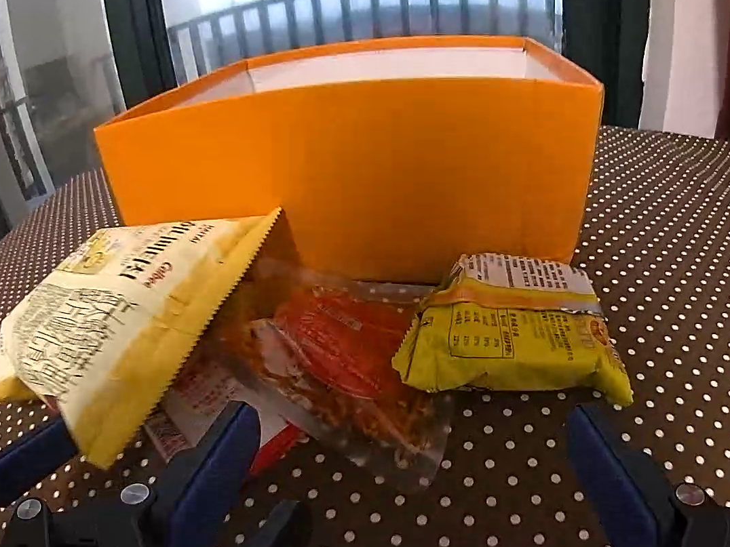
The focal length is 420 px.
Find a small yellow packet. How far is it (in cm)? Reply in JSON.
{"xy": [515, 337], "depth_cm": 16.2}
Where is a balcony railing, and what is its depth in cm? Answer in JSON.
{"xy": [366, 9], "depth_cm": 167.3}
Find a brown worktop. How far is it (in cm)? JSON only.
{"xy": [719, 304], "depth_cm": 21.0}
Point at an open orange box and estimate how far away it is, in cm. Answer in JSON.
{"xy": [359, 168], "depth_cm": 20.1}
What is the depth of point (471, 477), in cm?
15.0
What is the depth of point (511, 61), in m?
0.35
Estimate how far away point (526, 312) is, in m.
0.17
